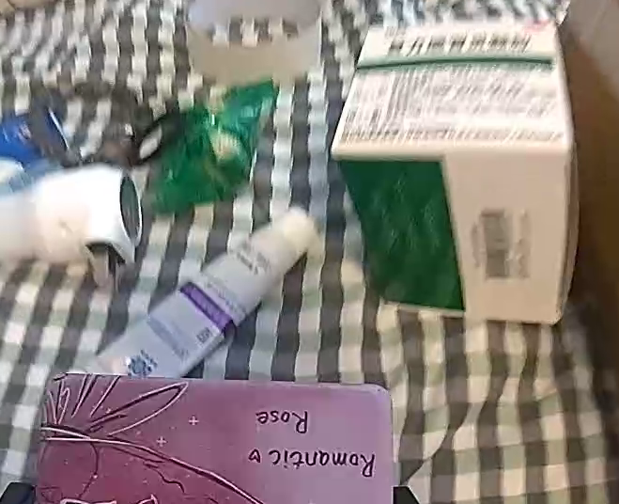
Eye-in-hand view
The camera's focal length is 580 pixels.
Of the two, the spot at pixel x=477, y=199 and the spot at pixel x=23, y=176, the farther is the spot at pixel x=23, y=176.
Taking depth into account, the spot at pixel x=198, y=424 and the spot at pixel x=477, y=199 are 0.120 metres apart.
From the viewpoint of this photo, the spot at pixel x=154, y=483 is 0.096 metres away.
Straight-line distance, the spot at pixel x=450, y=1 to the spot at pixel x=23, y=176: 0.298 metres.
Looking through the camera, the spot at pixel x=495, y=263 is about 0.203 metres away.
The spot at pixel x=269, y=431 has a depth from the camera of 0.104 metres.
In this image, the depth of the spot at pixel x=450, y=1 is roughly 0.372 metres.
From the lens, the spot at pixel x=198, y=424 is about 0.103 metres away.
